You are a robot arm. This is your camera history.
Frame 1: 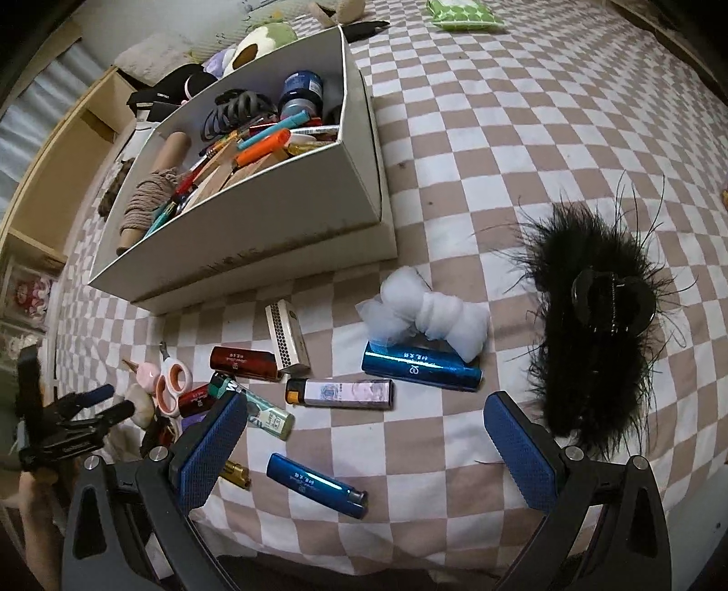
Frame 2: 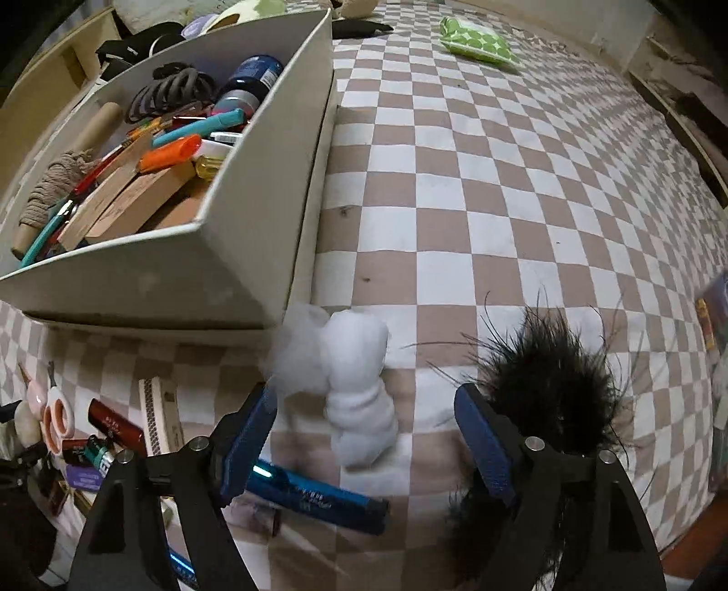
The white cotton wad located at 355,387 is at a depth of 11.8 centimeters.
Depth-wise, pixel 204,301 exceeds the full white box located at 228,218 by 2.7 centimeters.
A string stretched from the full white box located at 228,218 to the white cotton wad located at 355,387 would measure 8.5 centimeters.
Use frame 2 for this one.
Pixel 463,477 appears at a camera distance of 13.7 centimeters.
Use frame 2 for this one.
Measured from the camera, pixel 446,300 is 17.2 centimeters away.
